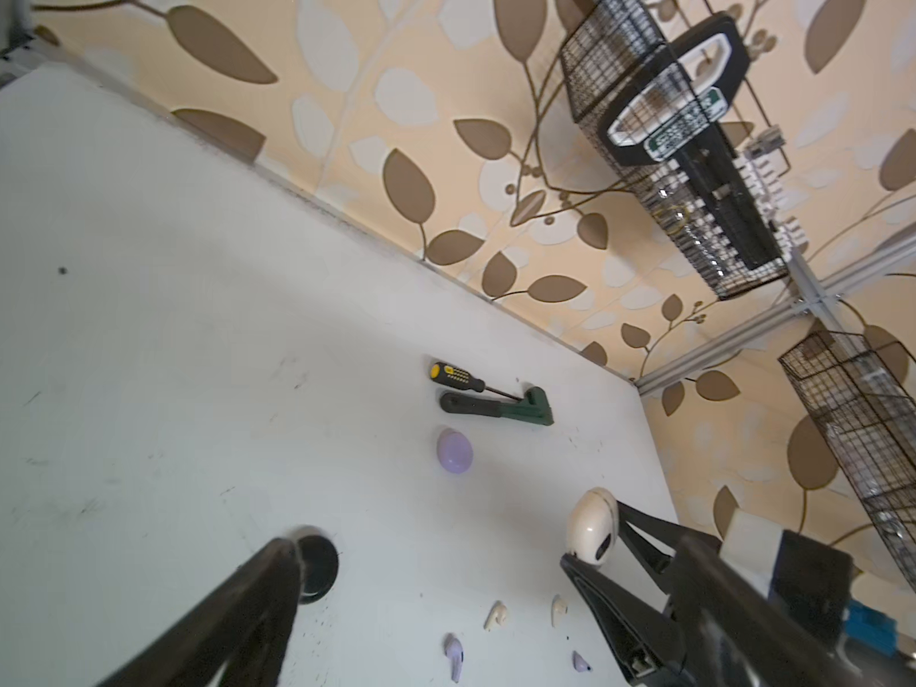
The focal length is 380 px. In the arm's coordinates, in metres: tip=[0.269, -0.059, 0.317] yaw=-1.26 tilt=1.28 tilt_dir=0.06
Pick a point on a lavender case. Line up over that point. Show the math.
Lavender case: pixel (454, 450)
Spot straight below the gripper: (200, 660)
Error right in the picture ~ 0.192 m
Error up in the picture ~ 0.202 m
Picture right, in the arm's axes = (cos(yaw), sin(yaw)) = (cos(-1.26), sin(-1.26)) = (0.306, -0.952)
Picture up, in the arm's axes = (-sin(yaw), cos(yaw)) = (0.952, 0.306)
Move = error right * picture right + error up * picture up = 0.192 * (0.306, -0.952) + 0.202 * (0.952, 0.306) = (0.251, -0.121) m
Goal = tip + move = (0.269, -0.059) + (0.251, -0.121) = (0.520, -0.180) m
Length of the move = sqrt(0.251**2 + (-0.121)**2) = 0.279 m
Already lined up (within 0.02 m)? 0.279 >= 0.02, so no
